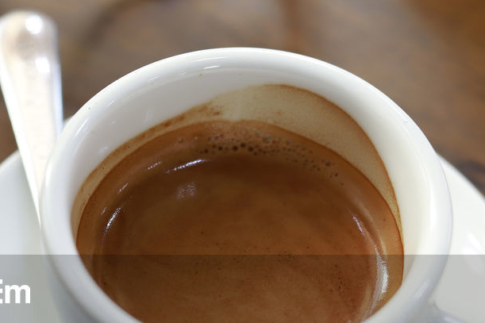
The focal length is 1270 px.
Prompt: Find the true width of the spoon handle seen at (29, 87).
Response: Somewhere near 1.4 centimetres.

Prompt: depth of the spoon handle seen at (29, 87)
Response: Depth: 31.3 centimetres.

